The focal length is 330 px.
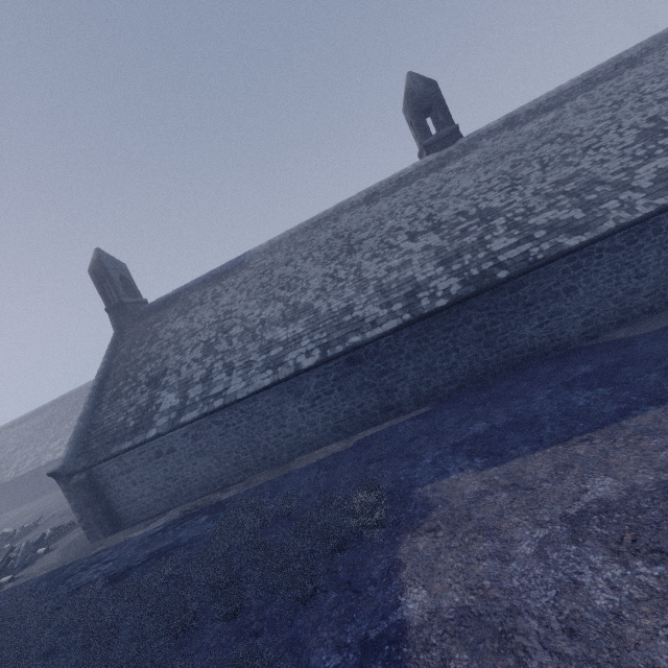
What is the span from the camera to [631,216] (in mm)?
9688

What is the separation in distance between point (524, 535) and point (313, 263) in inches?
484

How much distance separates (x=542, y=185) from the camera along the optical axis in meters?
12.1

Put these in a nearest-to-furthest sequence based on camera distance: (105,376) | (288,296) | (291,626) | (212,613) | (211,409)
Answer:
1. (291,626)
2. (212,613)
3. (211,409)
4. (288,296)
5. (105,376)

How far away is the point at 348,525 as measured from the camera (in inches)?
253

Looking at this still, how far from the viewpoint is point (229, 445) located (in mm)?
12359

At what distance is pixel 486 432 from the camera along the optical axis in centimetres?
800

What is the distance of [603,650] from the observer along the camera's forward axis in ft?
10.8

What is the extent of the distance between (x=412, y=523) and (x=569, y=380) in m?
5.68

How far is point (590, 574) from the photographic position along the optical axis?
3998 millimetres

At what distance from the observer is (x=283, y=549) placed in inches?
254

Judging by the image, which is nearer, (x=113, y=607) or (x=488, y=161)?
(x=113, y=607)

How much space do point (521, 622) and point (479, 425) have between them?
4986 millimetres

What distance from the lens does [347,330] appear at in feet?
38.3

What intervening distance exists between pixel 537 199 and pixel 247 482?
14.3m

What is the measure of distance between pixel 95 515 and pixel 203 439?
5472 mm

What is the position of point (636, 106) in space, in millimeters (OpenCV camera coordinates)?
(11302, -8491, 12492)

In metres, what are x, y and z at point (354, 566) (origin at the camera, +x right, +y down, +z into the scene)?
(0.35, 4.05, 5.82)

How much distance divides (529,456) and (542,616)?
3.15 metres

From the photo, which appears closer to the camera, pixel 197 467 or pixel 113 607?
pixel 113 607

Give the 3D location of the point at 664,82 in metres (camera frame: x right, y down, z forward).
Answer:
(12.49, -9.49, 12.63)

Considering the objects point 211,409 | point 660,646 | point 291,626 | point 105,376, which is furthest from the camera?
point 105,376

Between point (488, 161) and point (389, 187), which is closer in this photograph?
point (488, 161)
